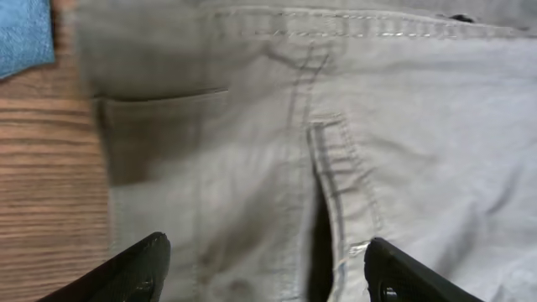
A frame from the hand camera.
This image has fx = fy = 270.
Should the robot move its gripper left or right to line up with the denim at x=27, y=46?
Left.

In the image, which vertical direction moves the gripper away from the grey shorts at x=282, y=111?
Down.

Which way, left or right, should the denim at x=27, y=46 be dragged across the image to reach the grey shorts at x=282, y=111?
Right.

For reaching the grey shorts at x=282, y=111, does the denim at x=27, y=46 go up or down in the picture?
Down.

